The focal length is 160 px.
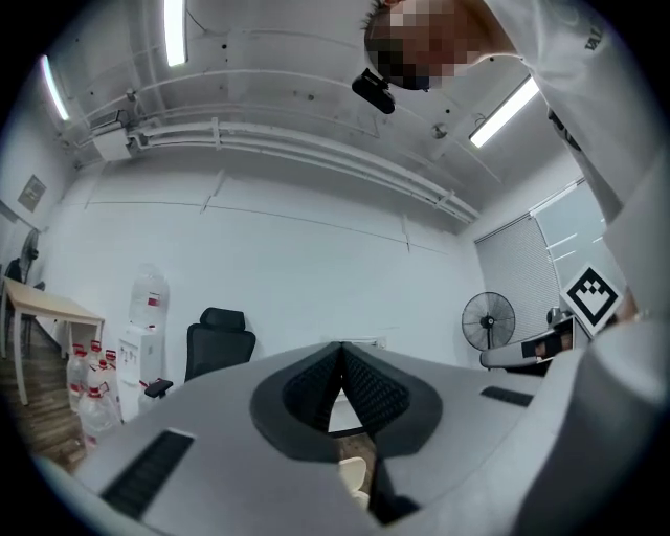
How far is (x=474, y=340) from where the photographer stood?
153.0 cm

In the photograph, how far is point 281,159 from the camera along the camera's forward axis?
6.052 ft

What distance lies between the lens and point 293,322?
1.264 meters

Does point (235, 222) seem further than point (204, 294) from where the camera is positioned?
Yes

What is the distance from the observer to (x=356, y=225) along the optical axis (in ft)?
5.950

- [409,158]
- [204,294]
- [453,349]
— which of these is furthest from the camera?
[409,158]

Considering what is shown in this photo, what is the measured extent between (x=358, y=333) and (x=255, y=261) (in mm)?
1149

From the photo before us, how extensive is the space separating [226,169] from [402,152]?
232.6 cm

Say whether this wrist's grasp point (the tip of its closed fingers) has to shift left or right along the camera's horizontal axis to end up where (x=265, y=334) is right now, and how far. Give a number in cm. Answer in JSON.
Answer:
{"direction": "left", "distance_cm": 60.1}

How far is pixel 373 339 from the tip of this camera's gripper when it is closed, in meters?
0.982

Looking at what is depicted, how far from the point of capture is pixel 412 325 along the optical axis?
1613 millimetres

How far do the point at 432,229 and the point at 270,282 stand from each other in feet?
8.059

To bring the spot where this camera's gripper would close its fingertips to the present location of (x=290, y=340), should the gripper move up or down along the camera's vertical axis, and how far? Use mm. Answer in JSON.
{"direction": "down", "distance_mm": 558}

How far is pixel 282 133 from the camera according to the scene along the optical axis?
1.201m

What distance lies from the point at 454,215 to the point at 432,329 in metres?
1.784

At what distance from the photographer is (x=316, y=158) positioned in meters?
1.506

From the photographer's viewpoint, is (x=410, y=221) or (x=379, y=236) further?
(x=410, y=221)

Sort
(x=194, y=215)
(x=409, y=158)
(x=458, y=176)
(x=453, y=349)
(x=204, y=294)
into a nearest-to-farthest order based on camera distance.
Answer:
(x=204, y=294), (x=194, y=215), (x=453, y=349), (x=409, y=158), (x=458, y=176)

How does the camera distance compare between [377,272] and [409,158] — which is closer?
[377,272]

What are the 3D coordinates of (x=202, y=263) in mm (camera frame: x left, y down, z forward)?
(1211, -33, 1159)

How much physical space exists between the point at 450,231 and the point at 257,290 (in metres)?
3.131

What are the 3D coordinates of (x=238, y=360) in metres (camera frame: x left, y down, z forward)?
(0.716, 0.672, 0.923)

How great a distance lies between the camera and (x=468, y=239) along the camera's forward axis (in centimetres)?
228.7

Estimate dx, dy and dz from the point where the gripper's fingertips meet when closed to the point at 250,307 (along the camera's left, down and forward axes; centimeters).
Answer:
(73.5, 28.2, 108.4)

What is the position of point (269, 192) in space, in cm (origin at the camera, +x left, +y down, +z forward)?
(77.8, -85.0, 161.1)

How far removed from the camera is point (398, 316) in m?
1.588

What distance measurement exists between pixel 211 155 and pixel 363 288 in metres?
2.635
